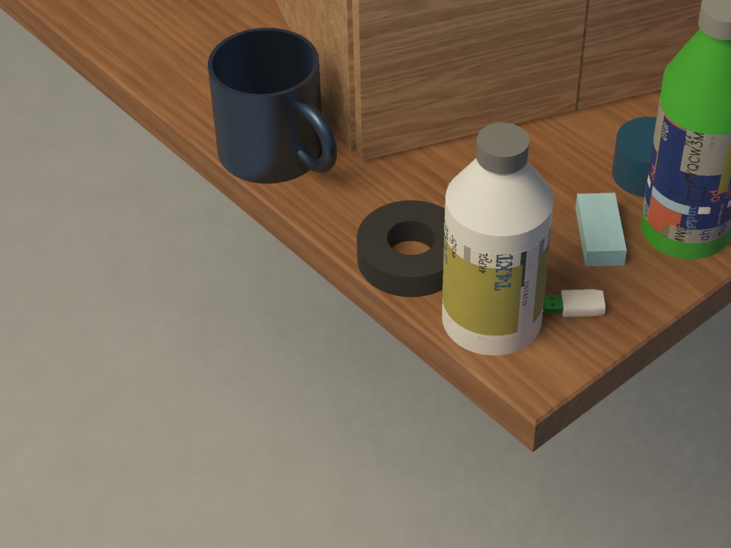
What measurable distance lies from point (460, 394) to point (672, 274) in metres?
1.058

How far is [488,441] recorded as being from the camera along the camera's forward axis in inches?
78.54

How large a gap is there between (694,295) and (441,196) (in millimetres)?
188

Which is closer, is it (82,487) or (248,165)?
(248,165)

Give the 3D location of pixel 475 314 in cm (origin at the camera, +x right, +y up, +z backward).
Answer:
(6.7, -2.5, -93.8)

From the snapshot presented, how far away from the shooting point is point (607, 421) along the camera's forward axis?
201.4 centimetres

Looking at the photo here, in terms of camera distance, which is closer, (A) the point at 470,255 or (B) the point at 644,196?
(A) the point at 470,255

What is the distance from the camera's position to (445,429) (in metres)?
2.009

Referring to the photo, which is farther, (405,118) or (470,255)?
(405,118)

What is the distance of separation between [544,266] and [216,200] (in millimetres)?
1436

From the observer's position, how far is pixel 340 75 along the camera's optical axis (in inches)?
42.17

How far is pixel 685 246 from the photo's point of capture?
1.009 metres

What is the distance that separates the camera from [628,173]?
3.451 ft

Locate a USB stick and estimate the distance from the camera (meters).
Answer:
(576, 303), 0.977 meters

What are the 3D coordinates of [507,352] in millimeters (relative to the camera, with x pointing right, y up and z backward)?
(89, -49, -961)

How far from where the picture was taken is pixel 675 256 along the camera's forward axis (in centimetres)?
101.8

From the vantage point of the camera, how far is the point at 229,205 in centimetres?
231.3

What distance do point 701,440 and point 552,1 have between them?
1.075 meters
